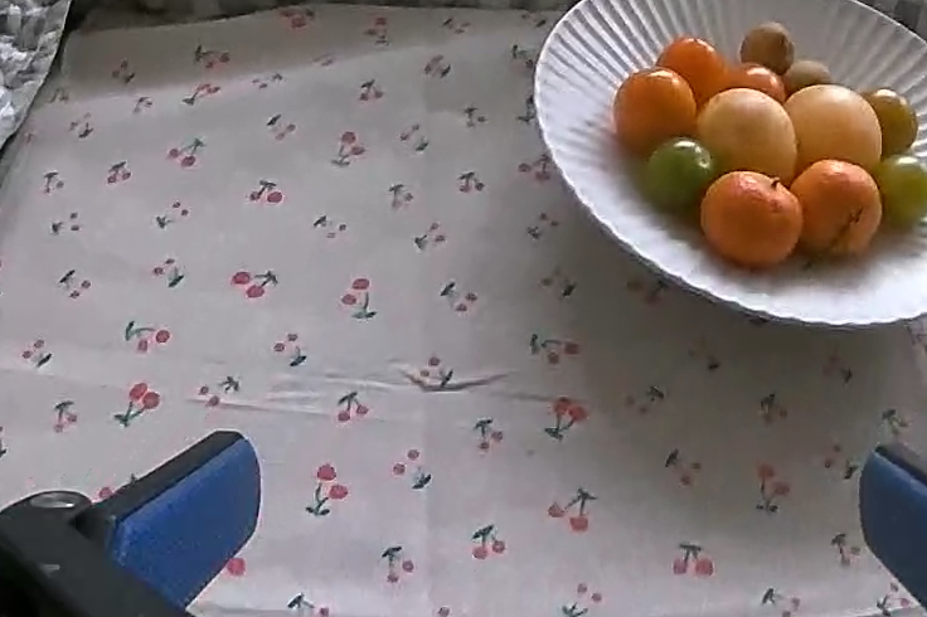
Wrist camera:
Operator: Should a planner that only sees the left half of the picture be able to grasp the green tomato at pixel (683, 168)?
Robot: No
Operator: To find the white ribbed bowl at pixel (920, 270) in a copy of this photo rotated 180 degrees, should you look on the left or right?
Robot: Left
